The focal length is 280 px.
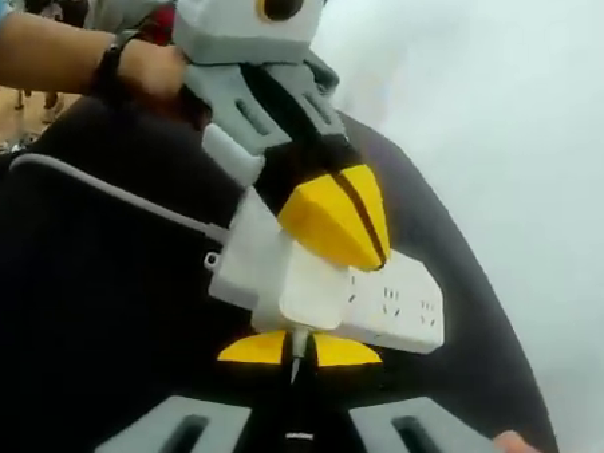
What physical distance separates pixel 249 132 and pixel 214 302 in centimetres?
10.7

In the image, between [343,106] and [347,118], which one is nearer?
[347,118]

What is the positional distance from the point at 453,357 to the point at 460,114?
603 mm

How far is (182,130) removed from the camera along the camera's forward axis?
0.268 metres

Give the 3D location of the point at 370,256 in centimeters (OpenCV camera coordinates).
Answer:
(2.9, 1.3, 11.8)

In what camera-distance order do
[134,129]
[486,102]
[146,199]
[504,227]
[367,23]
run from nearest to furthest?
[146,199] → [134,129] → [504,227] → [486,102] → [367,23]

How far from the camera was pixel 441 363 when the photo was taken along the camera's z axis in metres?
0.227

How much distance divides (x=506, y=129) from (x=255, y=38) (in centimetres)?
60.0

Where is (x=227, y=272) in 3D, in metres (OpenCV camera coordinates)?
(-0.042, 0.027, 0.156)

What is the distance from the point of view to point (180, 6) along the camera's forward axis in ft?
0.352

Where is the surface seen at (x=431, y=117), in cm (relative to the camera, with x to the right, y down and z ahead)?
(36.7, -30.0, 69.1)

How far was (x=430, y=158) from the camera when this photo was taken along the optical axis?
673 mm

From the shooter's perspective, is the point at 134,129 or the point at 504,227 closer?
the point at 134,129

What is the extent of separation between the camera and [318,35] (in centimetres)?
183.8

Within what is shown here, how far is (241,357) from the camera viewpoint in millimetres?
87

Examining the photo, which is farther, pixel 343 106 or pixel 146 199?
pixel 343 106

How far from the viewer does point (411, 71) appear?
0.803 m

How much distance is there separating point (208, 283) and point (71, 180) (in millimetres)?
129

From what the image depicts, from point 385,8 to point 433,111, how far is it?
816 mm

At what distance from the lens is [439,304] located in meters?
0.228

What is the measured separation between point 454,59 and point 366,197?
80.4 cm

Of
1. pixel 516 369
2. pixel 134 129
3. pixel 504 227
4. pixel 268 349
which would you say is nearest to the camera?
pixel 268 349

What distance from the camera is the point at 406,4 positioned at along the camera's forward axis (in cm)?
88.3
